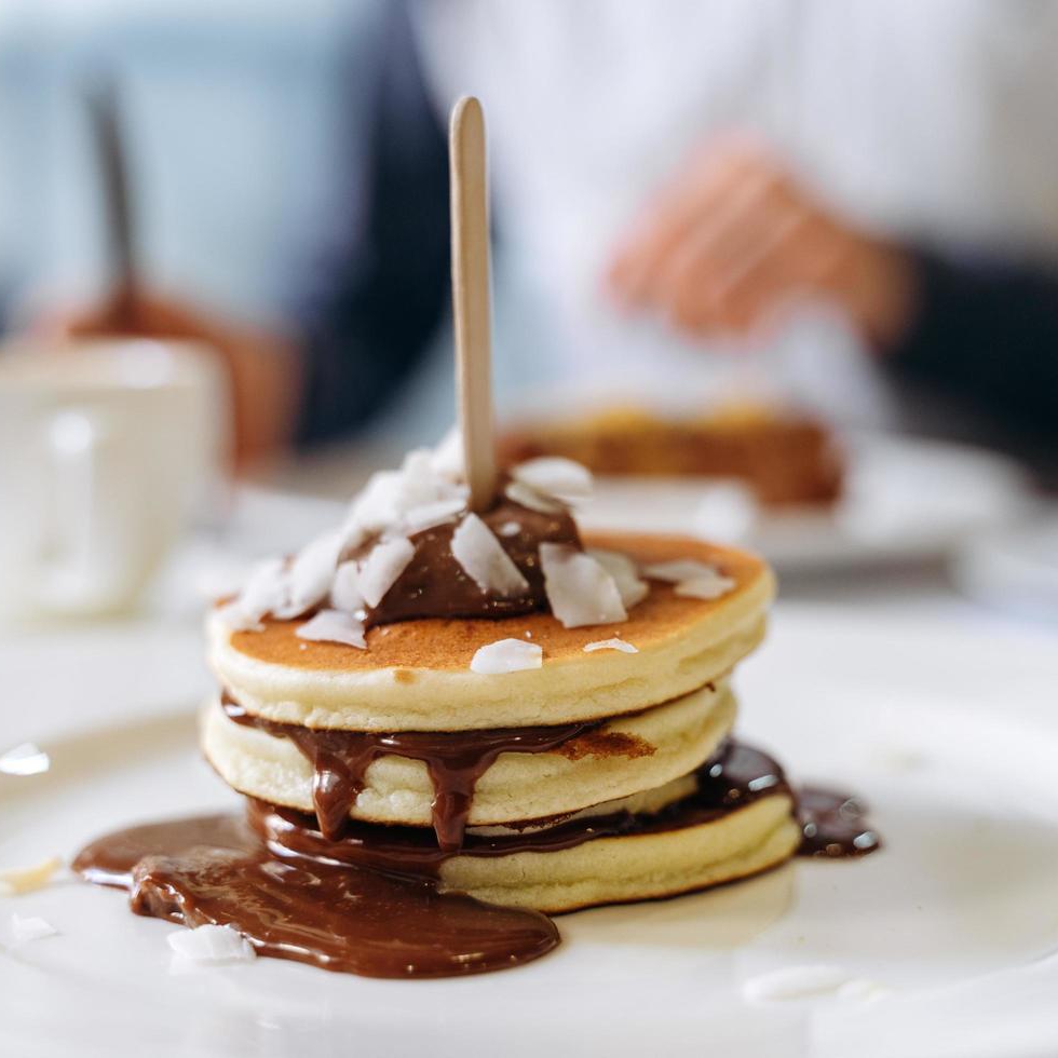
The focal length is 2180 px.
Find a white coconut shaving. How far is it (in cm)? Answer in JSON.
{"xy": [796, 982], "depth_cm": 29.9}
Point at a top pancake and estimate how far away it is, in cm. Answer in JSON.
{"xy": [476, 700], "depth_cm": 31.9}
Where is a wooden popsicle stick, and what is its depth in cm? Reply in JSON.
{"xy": [473, 298], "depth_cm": 35.8}
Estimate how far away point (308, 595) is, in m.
0.350
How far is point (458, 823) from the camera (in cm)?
32.3
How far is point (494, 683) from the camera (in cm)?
31.8
